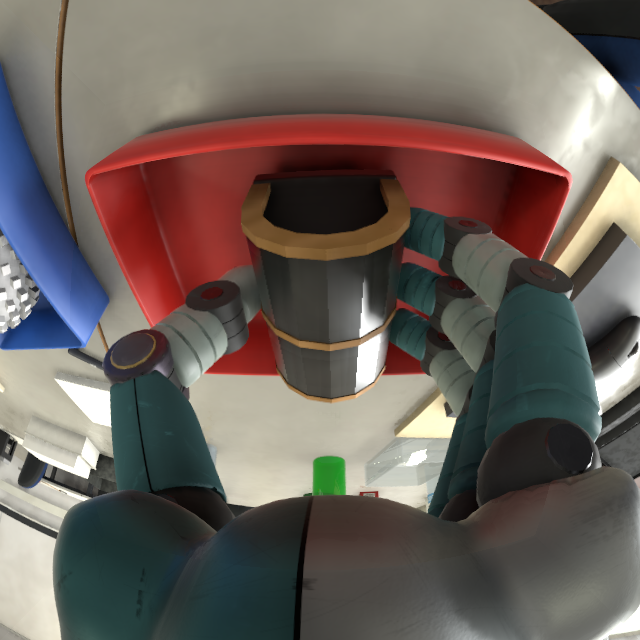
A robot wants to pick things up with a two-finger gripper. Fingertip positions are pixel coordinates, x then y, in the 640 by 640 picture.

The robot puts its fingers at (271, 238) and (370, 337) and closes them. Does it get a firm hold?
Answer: No

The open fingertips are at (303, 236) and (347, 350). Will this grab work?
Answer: No

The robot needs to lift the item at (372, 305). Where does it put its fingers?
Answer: [[249, 305], [409, 301]]

